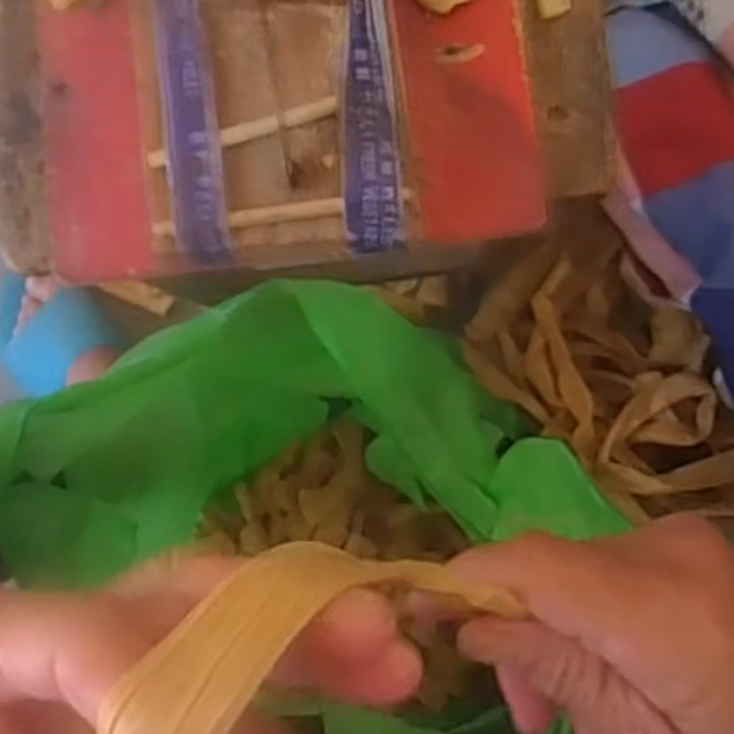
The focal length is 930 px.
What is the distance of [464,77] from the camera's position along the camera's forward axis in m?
0.31

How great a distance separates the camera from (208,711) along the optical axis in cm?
17.6

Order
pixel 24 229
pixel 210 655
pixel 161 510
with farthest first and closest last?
1. pixel 161 510
2. pixel 24 229
3. pixel 210 655

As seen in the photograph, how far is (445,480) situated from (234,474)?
0.17 m

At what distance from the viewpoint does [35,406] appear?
0.47 metres

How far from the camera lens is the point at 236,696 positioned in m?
0.18

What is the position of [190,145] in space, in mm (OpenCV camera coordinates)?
(-56, -70, 288)

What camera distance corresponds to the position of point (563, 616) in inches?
9.75

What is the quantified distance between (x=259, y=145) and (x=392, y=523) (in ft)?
1.31

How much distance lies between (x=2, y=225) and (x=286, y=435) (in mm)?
358

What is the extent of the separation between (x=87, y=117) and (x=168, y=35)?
0.151 ft

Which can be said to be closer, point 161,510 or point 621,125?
point 621,125

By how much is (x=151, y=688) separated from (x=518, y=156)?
204 mm

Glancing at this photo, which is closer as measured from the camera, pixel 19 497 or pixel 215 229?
pixel 215 229

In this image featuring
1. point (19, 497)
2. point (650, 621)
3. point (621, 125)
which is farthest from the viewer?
point (621, 125)

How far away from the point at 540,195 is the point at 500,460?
334 mm

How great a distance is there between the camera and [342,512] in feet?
2.10

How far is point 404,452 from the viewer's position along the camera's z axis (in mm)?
566

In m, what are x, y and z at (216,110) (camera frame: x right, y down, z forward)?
(-0.048, -0.082, 0.291)

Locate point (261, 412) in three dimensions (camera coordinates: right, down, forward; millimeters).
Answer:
(-74, 31, 656)

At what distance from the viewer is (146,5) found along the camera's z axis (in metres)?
0.29

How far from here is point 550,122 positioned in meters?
0.32

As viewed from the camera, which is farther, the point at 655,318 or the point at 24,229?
the point at 655,318
